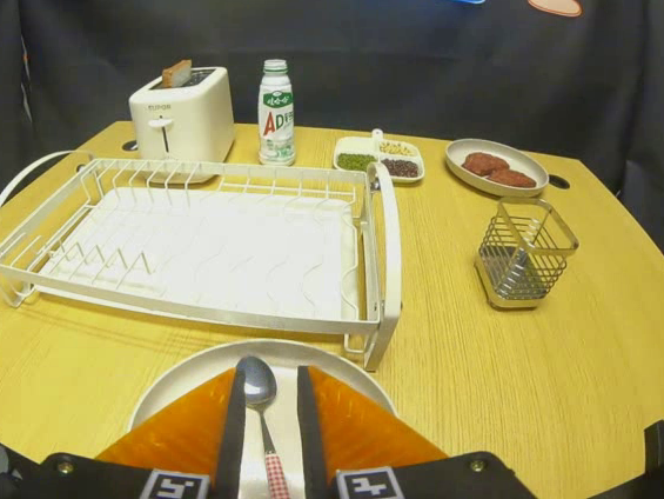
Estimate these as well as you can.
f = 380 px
1. Next: the spot at (497, 315) or the spot at (335, 360), which is closer to the camera? Reply in plain English.
Looking at the spot at (497, 315) and the spot at (335, 360), the camera sits closer to the spot at (335, 360).
2. How far do you reckon the spot at (47, 30) is from the spot at (497, 315) (cm)? Reply in plain English.
Measured point to point, the spot at (47, 30) and the spot at (497, 315) are 111.7 cm apart.
3. Roughly how far is the spot at (76, 352) from the spot at (82, 452) in the actual scene (cm)? Reply in plain English.
Measured in 3D, the distance from the spot at (76, 352) to the spot at (82, 452) is 11.1 cm.
4. Which is nearer to the camera, would you say: the spot at (47, 30) or the spot at (82, 452)? Reply in plain English.
In the comparison between the spot at (47, 30) and the spot at (82, 452), the closer to the camera is the spot at (82, 452).
5. Distance between the spot at (523, 28) and the spot at (389, 118) please
[cm] Reply in plain English.
Measured in 3D, the distance from the spot at (523, 28) to the spot at (389, 118) is 46.2 cm.
